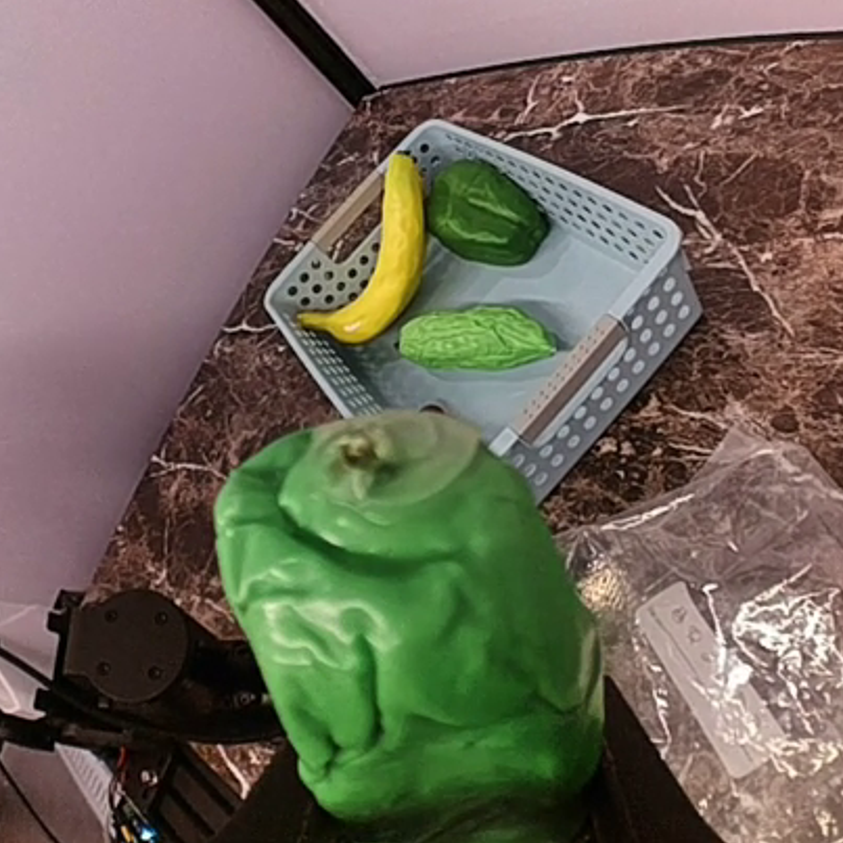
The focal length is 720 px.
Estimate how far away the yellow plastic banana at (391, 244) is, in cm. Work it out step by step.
Physical size ≈ 12.8 cm
Opposite edges: (337, 337), (421, 195)
Size in pixels = √((421 - 337)² + (337 - 195)²) = 165 px
Depth = focal length · physical size / size in pixels = 720 · 12.8 / 165 = 55.9 cm
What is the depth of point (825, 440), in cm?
35.4
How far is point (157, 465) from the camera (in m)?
0.698
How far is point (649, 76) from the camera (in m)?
0.589
